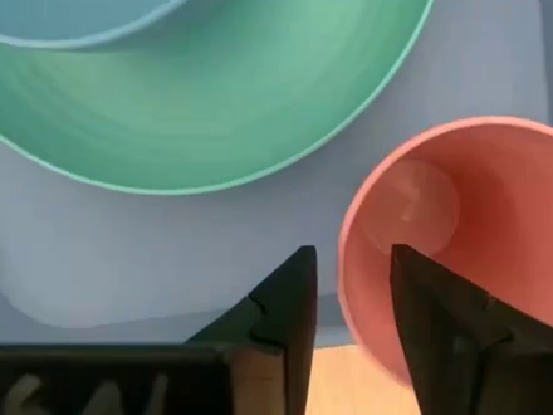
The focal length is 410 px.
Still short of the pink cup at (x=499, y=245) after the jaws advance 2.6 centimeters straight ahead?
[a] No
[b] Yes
b

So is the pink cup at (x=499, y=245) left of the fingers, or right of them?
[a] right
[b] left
a

